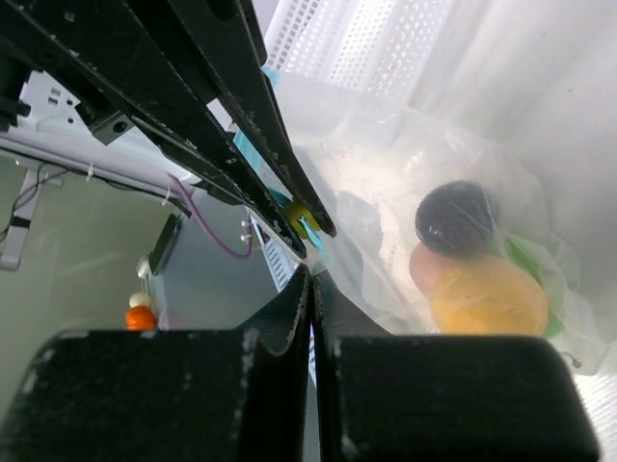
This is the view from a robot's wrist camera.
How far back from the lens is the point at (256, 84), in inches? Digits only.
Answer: 5
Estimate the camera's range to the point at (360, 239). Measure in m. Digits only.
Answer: 0.45
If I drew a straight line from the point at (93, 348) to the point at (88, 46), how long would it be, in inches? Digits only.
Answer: 4
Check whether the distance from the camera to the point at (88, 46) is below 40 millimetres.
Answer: no
